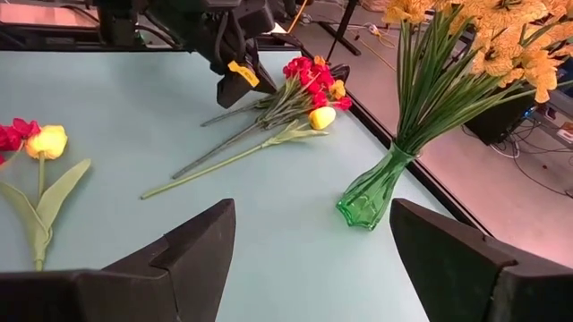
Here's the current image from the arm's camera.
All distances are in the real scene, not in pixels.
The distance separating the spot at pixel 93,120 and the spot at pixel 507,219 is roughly 234.8 cm.
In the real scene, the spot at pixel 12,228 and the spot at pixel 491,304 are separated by 36.2 cm, point to point.
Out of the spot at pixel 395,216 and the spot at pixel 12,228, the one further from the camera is the spot at pixel 12,228.
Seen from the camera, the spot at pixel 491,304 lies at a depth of 6.1 cm.
